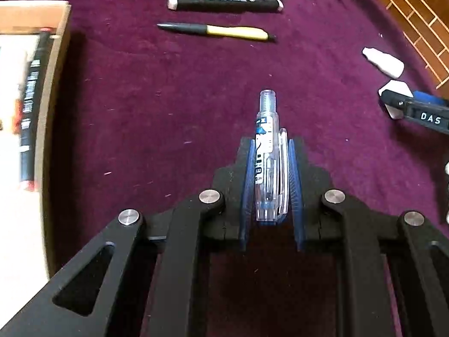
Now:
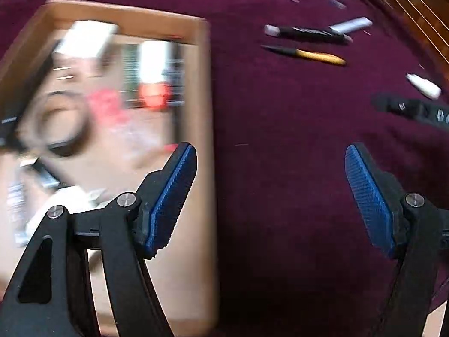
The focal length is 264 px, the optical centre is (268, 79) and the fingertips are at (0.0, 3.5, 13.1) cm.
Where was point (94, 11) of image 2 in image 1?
out of view
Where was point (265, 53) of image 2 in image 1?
[161, 33]
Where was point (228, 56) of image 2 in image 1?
[109, 43]
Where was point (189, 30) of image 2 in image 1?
[56, 18]
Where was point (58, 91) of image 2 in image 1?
out of view
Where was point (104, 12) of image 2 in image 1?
out of view
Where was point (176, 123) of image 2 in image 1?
[26, 150]
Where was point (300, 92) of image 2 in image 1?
[203, 85]
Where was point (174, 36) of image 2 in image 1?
[44, 28]
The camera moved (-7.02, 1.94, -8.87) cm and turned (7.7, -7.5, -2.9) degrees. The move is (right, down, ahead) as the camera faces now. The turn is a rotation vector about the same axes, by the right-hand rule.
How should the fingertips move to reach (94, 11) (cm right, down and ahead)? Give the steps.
Match in image 1: out of view, so can't triangulate
Estimated depth: about 24.9 cm
Right of the camera: about -20.0 cm
Down from the camera: about -7.8 cm
Offset = (right, down, depth) - fingertips = (-20.0, -7.8, 24.9) - (0.0, 3.5, 13.1) = (-20.0, -11.3, 11.8) cm
Is that point where the fingertips would close? no
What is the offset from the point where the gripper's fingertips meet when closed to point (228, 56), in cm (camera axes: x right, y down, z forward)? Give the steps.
Match in image 1: (109, 43)
Lens distortion: too large to triangulate
Estimated depth: about 32.0 cm
Right of the camera = (x - centre x) * depth / focal length = (228 - 268) * 32.0 / 264 = -4.8 cm
Down from the camera = (y - centre y) * depth / focal length = (56 - 79) * 32.0 / 264 = -2.8 cm
Offset = (right, down, depth) - fingertips = (-4.8, -2.8, 32.0) - (0.0, 3.5, 13.1) = (-4.8, -6.3, 18.9) cm
Is that point where the fingertips would close? no
